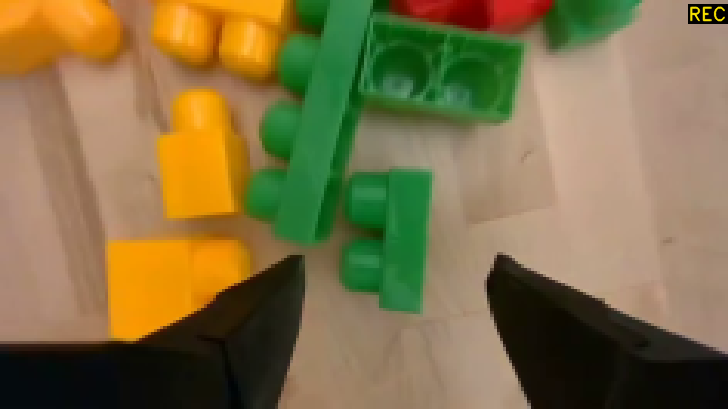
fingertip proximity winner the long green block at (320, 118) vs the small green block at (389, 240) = small green block
